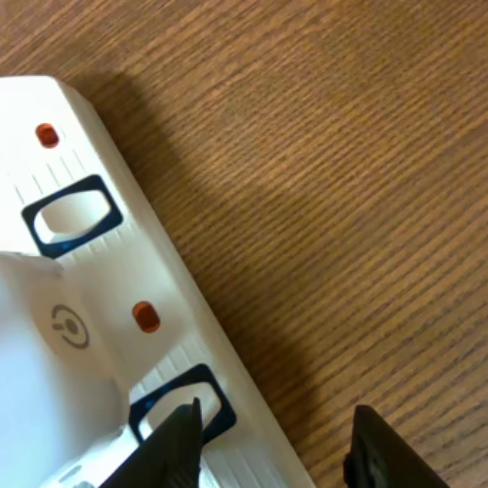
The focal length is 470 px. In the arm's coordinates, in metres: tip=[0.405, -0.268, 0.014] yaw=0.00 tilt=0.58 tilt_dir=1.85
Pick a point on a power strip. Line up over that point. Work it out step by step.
Power strip: pixel (2, 143)
Spot straight below the gripper: (292, 405)
Error right in the picture: about -0.070 m
Error up in the picture: about 0.064 m
Picture right, in the arm's axes = (cos(yaw), sin(yaw)) = (cos(0.00), sin(0.00)) = (1.000, 0.000)
Picture up, in the arm's axes = (-sin(yaw), cos(yaw)) = (0.000, 1.000)
Move = error right * picture right + error up * picture up = -0.070 * (1.000, 0.000) + 0.064 * (0.000, 1.000) = (-0.070, 0.064) m
Target = tip + move = (0.405, -0.268) + (-0.070, 0.064) = (0.335, -0.204) m
Distance to move = sqrt((-0.070)^2 + 0.064^2) = 0.095 m
Lined up before the move (within 0.02 m)? 0.095 >= 0.02, so no
